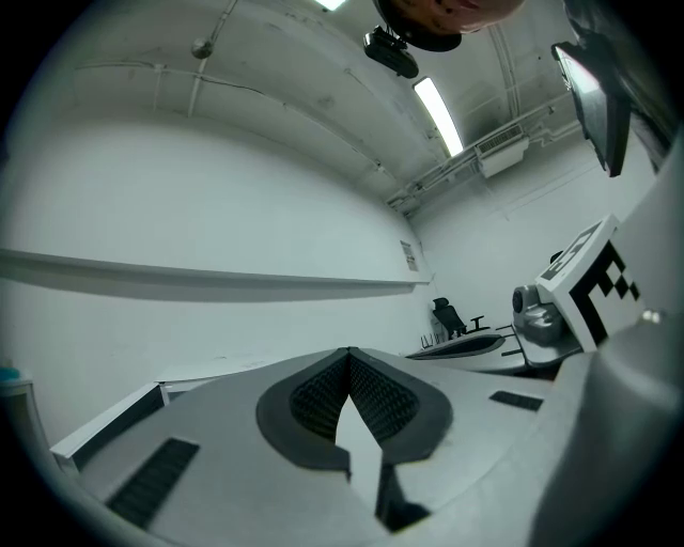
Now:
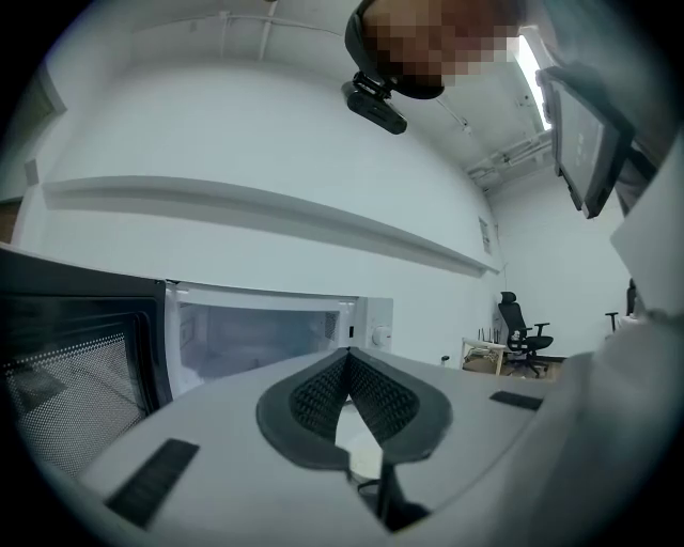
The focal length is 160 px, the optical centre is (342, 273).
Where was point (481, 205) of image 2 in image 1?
[403, 229]
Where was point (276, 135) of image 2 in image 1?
[202, 209]
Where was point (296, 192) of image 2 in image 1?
[224, 266]
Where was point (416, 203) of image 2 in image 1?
[336, 248]
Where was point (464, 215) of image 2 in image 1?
[386, 244]
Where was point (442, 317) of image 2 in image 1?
[381, 338]
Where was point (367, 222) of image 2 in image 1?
[292, 278]
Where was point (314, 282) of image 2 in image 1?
[254, 339]
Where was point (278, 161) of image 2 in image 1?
[206, 238]
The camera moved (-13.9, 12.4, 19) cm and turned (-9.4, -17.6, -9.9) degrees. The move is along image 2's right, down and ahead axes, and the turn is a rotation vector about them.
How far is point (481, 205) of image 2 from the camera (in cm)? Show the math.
Match in image 1: (403, 229)
Lens distortion: too large to triangulate
Depth ~ 191.3 cm
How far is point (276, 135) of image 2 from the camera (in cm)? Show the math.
Match in image 1: (202, 209)
Lens distortion: too large to triangulate
Depth ~ 68.9 cm
